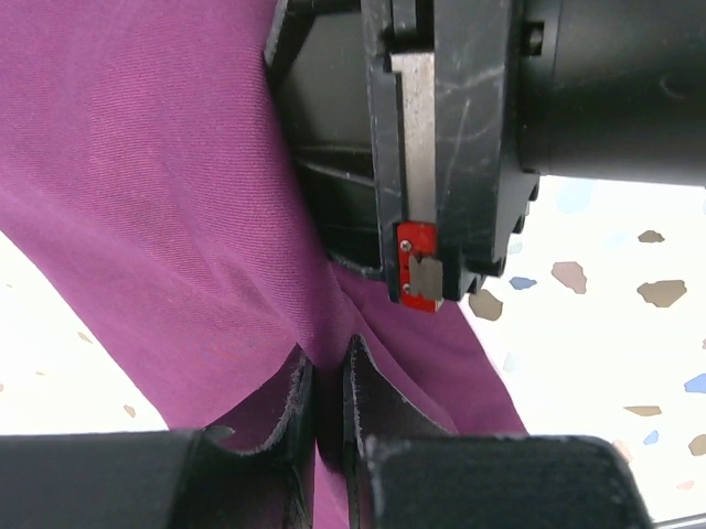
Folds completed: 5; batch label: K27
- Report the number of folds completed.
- 5 folds have been completed.
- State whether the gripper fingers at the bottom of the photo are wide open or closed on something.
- They are closed on something.
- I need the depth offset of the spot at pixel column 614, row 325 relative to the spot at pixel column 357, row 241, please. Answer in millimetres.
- 90 mm
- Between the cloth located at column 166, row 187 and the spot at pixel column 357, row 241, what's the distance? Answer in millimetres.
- 71 mm
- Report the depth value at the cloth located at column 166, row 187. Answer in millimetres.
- 139 mm
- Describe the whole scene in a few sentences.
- A purple piece of fabric is pinched between dark gripper fingers at the bottom of the view. Another black mechanical device with a small red part reaches in from the upper right and touches the fabric. Underneath is a white surface speckled with brown, tan and blue chips.
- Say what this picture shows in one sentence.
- A gripper holds a bunched purple cloth beside another black mechanical device, above a white speckled surface.
